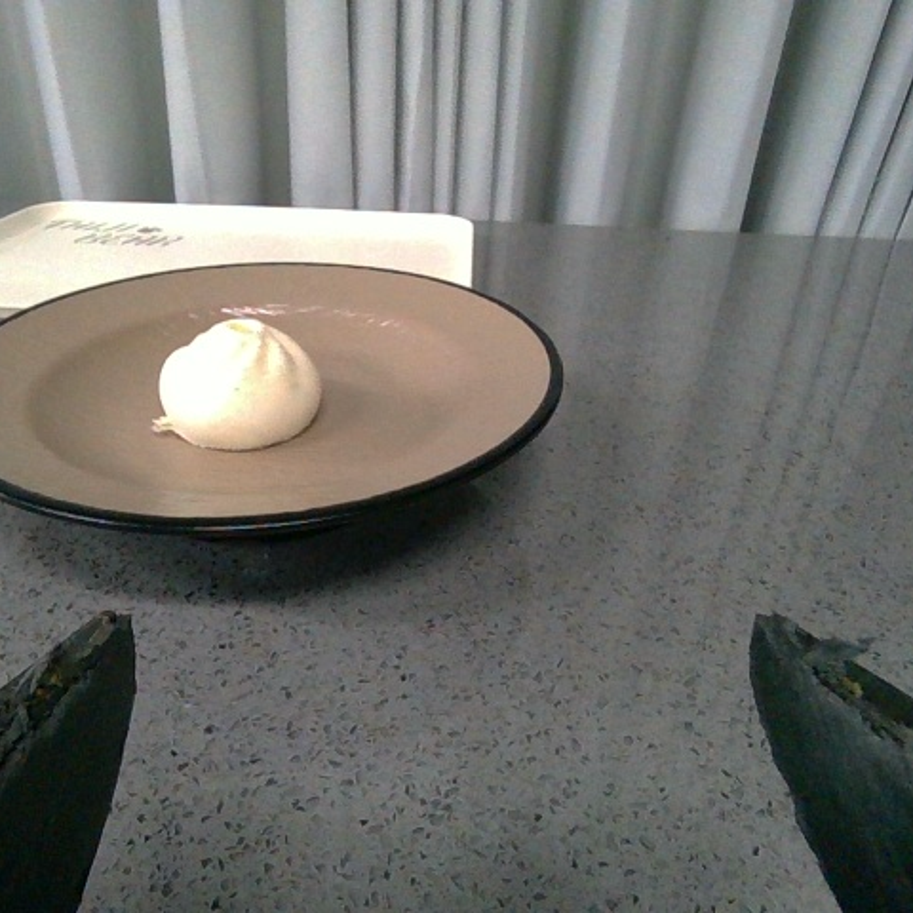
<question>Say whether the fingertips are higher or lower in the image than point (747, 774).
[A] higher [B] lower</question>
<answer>A</answer>
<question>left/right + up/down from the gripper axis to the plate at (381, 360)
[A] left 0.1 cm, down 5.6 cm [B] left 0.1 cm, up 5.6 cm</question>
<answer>A</answer>
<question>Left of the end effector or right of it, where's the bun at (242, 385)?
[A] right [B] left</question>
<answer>B</answer>
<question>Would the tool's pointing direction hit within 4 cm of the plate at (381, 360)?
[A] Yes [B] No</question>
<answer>B</answer>
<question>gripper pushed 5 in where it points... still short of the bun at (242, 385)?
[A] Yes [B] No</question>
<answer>A</answer>
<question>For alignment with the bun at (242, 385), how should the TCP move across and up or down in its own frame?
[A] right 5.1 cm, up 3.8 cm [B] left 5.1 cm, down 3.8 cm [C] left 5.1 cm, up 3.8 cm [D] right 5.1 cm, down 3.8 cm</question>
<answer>B</answer>
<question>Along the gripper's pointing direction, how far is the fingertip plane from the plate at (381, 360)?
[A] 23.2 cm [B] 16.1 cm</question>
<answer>A</answer>
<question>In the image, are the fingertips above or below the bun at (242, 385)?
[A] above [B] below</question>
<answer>B</answer>
